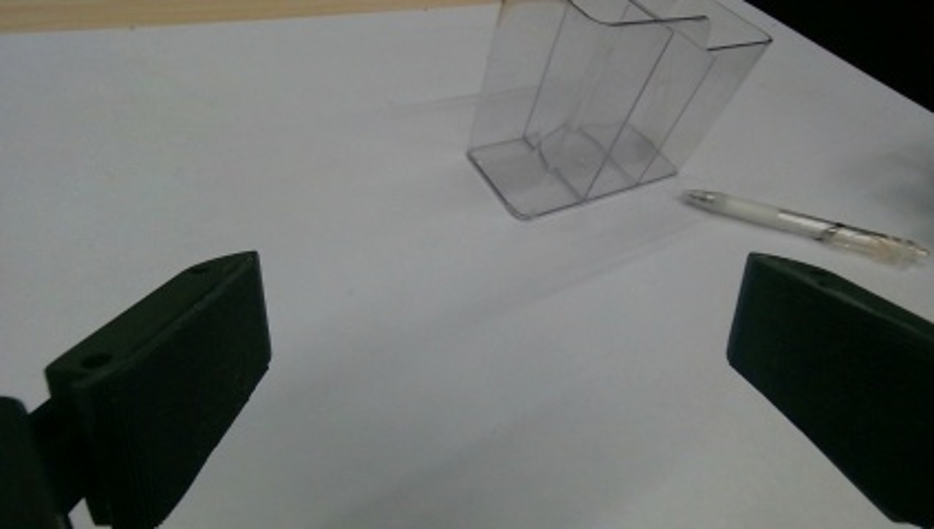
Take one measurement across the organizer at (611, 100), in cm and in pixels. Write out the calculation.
Actual span ≈ 13.1 cm
Opposite edges: (476, 109), (721, 109)
Apparent span = 721 − 476 = 245 px
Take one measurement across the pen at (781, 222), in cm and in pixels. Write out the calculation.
Actual span ≈ 14.6 cm
Opposite edges: (681, 197), (920, 258)
Apparent span = √((920 − 681)² + (258 − 197)²) = 247 px
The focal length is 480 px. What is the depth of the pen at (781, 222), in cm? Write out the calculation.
Depth = focal length × actual span / apparent span = 480 × 14.6 / 247 = 28.4 cm
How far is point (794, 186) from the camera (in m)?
0.315
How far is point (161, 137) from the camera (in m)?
0.234
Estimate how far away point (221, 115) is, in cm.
25.2
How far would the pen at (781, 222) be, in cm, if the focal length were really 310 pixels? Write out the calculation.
Depth = focal length × actual span / apparent span = 310 × 14.6 / 247 = 18.3 cm
